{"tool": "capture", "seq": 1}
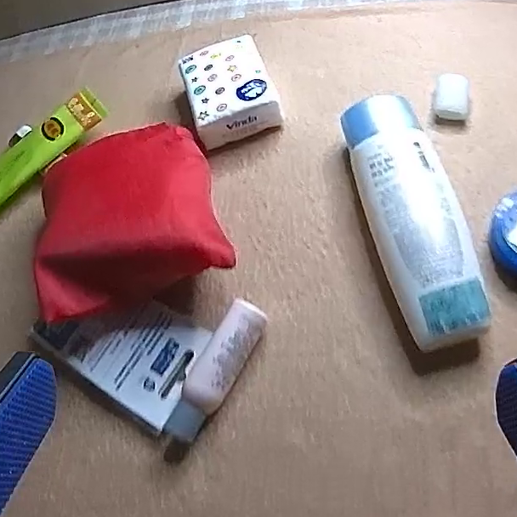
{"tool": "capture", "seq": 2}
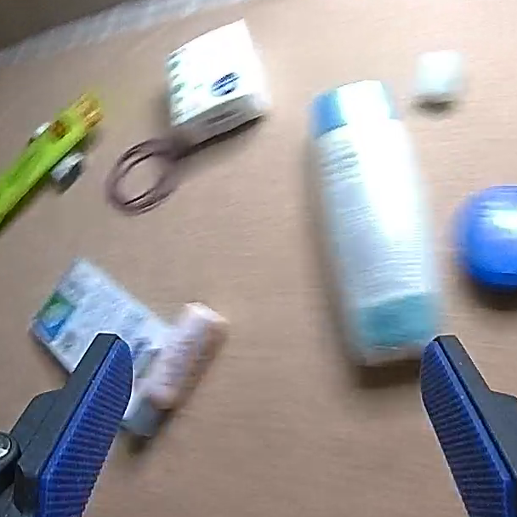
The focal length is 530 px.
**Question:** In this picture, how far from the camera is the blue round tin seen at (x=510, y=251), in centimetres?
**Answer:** around 21.3 cm

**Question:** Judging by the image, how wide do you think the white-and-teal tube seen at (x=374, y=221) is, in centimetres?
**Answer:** around 4.9 cm

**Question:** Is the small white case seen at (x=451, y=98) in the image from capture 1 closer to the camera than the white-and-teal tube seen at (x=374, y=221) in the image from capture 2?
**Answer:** no

